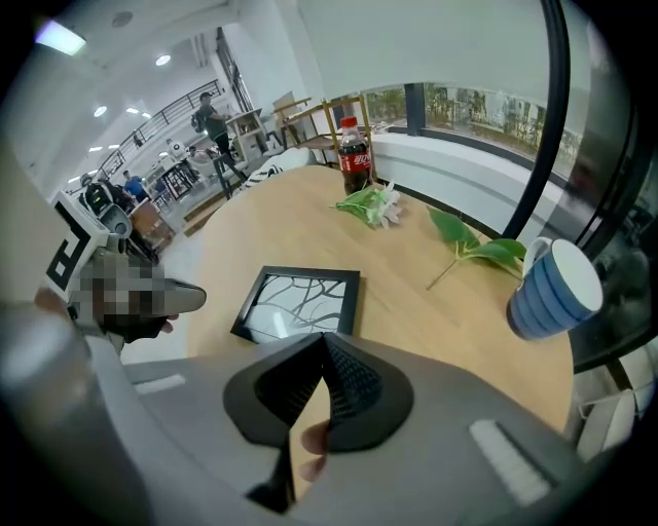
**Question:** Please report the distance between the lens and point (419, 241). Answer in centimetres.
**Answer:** Looks like 20.4 cm.

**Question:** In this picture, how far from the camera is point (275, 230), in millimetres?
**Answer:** About 314 mm.

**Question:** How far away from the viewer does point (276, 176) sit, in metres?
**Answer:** The camera is 0.581 m from point (276, 176).

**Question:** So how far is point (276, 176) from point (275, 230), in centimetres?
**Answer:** Looks like 39.6 cm.

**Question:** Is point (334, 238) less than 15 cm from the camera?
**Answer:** no

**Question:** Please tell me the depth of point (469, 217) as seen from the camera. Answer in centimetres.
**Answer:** Point (469, 217) sits about 63.1 cm away.

